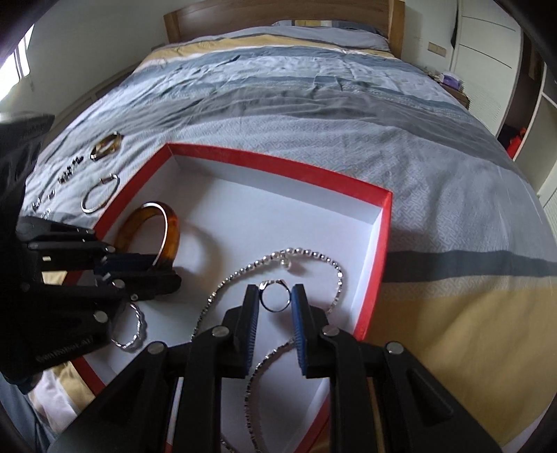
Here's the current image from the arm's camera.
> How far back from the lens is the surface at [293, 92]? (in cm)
31.5
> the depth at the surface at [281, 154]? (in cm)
20.2
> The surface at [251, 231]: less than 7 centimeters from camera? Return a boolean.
False
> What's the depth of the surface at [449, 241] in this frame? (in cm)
13.1
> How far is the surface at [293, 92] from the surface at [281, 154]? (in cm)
20.5
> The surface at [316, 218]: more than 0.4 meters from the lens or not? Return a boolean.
False
